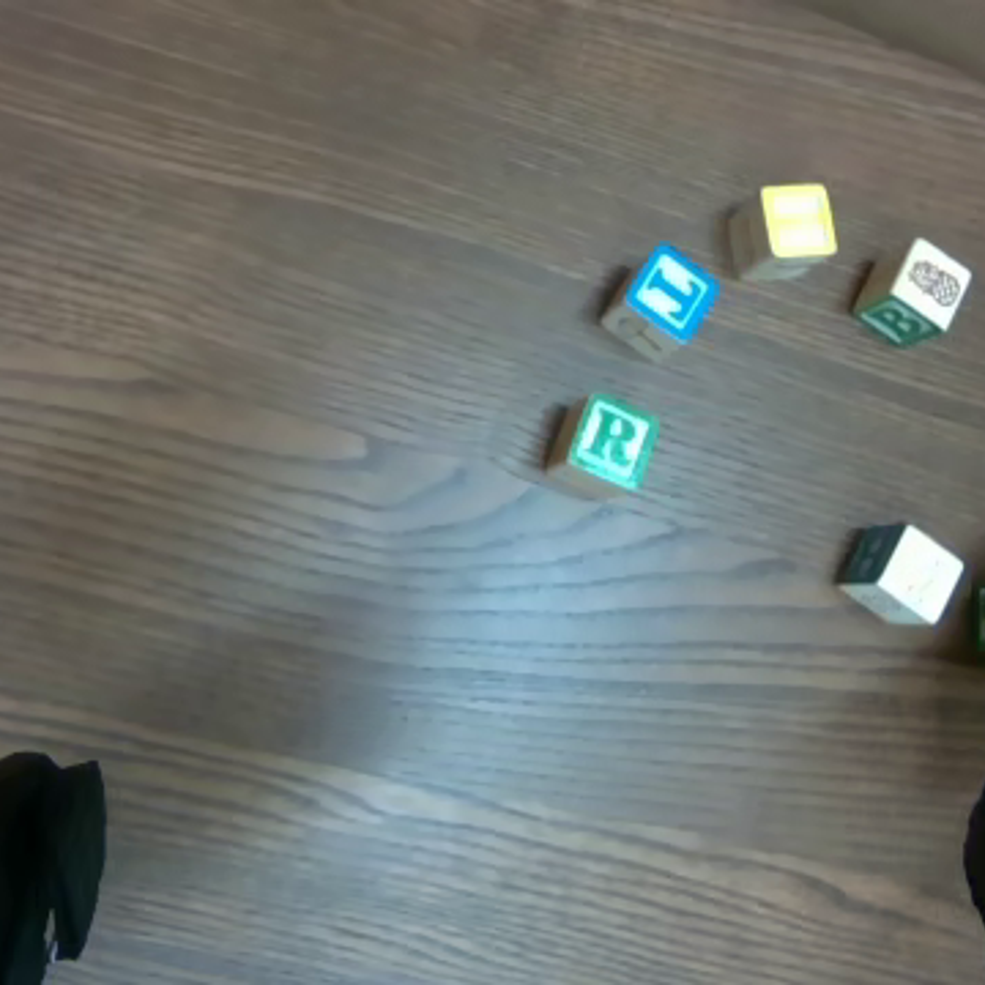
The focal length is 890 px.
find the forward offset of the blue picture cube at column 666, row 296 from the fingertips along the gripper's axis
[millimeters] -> 273 mm.
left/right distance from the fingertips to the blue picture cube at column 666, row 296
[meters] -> 0.066 m right.
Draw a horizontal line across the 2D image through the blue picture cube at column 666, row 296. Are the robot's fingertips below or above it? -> Below.
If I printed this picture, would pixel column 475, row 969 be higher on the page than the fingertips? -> No.
